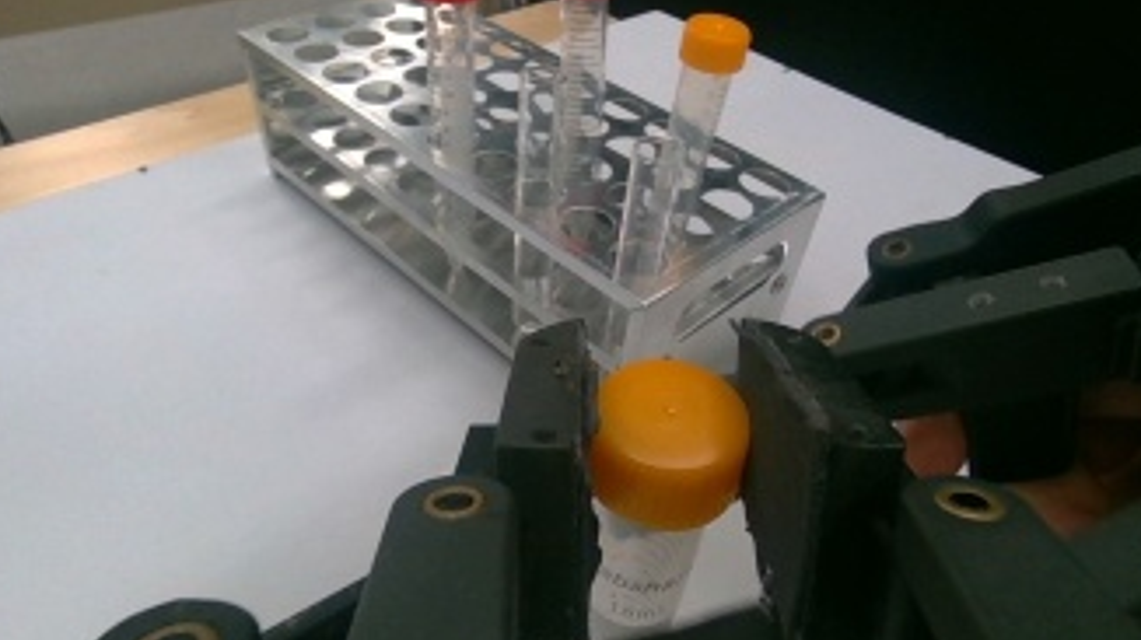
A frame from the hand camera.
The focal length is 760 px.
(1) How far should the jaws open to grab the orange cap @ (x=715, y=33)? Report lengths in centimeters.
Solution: About 1.9 cm
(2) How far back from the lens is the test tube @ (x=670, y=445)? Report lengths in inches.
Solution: About 3.6 in
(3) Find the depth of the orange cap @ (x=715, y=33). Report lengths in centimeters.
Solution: About 23.2 cm
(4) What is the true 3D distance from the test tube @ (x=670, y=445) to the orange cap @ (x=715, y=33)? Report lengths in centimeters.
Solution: About 18.3 cm
